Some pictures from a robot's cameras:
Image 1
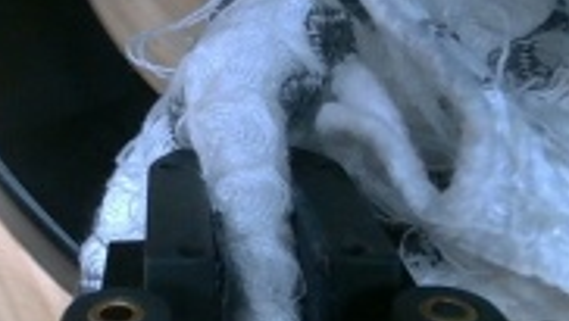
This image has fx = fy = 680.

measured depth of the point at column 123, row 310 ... 69 millimetres
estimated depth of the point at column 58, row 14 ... 147 millimetres
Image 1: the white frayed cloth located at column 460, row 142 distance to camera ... 99 millimetres
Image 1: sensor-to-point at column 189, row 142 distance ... 96 millimetres
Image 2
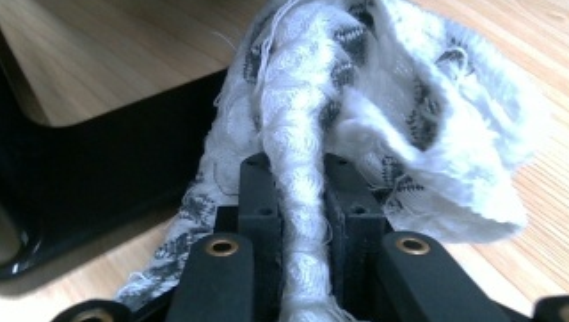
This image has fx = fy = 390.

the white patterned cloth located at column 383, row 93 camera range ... 97 millimetres
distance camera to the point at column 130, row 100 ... 140 millimetres
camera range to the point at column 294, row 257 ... 78 millimetres
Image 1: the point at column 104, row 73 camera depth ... 143 millimetres
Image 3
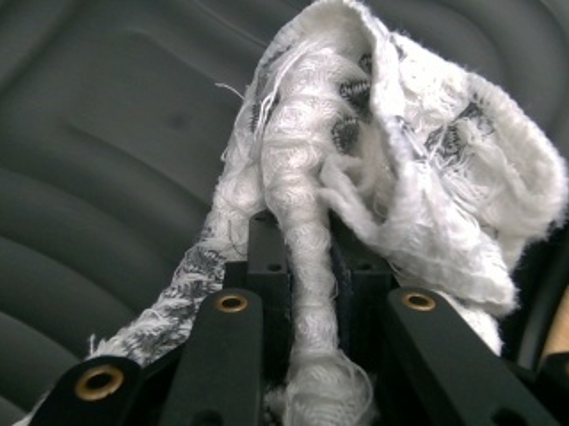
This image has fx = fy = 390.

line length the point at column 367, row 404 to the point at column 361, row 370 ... 6 millimetres
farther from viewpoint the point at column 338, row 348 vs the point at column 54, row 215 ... the point at column 54, row 215
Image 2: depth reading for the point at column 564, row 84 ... 194 millimetres
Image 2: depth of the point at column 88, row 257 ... 108 millimetres
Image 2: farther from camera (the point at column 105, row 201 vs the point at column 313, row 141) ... the point at column 105, row 201
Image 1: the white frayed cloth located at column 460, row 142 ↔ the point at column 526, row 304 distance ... 26 millimetres
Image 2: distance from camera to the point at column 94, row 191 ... 115 millimetres
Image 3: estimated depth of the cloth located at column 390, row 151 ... 88 millimetres
